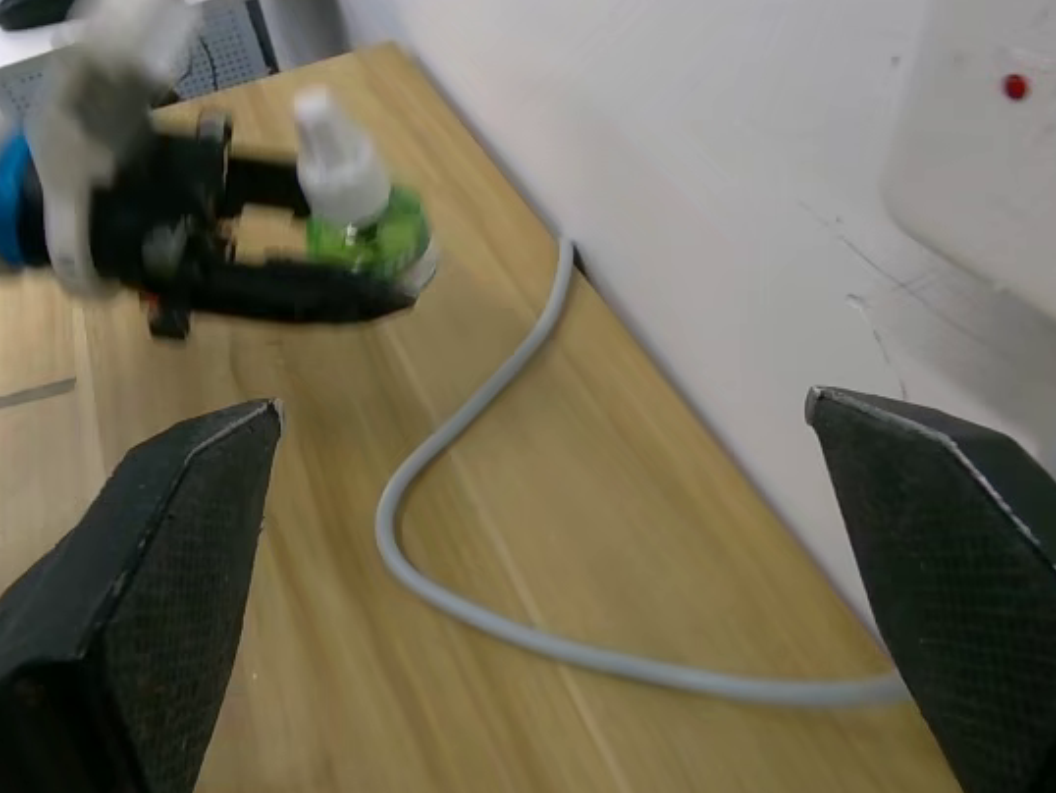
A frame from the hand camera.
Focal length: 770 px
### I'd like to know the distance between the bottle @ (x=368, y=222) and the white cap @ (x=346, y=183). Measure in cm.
1.9 cm

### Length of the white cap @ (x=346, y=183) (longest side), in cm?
5.6 cm

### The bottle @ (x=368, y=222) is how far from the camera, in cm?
31.5 cm

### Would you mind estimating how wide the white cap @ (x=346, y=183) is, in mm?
32 mm

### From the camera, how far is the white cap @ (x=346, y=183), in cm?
30.4 cm

